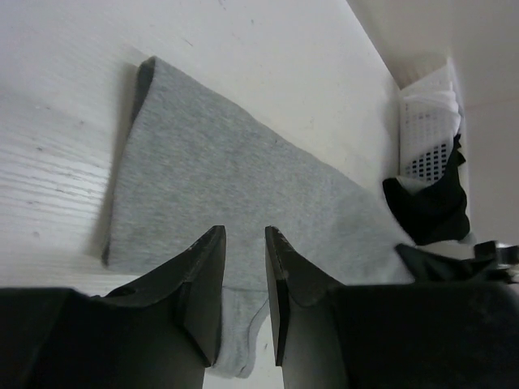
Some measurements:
[INFO] lateral gap from the gripper to the grey fabric seen at (203,166) (inches): 1.3 to the left
[INFO] the grey fabric seen at (203,166) depth along approach from the gripper tips (inches): 3.6
